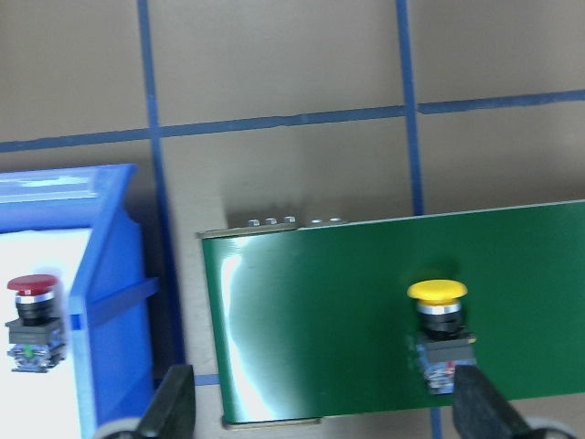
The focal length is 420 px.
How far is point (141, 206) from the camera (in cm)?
40.1
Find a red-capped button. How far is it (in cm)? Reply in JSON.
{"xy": [33, 283], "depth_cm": 34.5}
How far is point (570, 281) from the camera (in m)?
0.329
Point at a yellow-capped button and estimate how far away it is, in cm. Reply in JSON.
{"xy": [437, 292], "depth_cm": 31.7}
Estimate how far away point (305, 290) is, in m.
0.333
